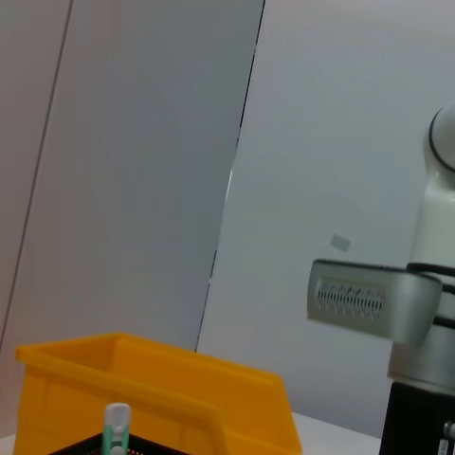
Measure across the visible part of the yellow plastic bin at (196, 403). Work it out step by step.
Physical size ≈ 22.1 cm
Edges: (22, 394), (285, 394)
Size in pixels = 285 − 22 = 263 px
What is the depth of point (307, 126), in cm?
94.7
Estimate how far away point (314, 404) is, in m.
0.926
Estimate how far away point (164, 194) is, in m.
0.782
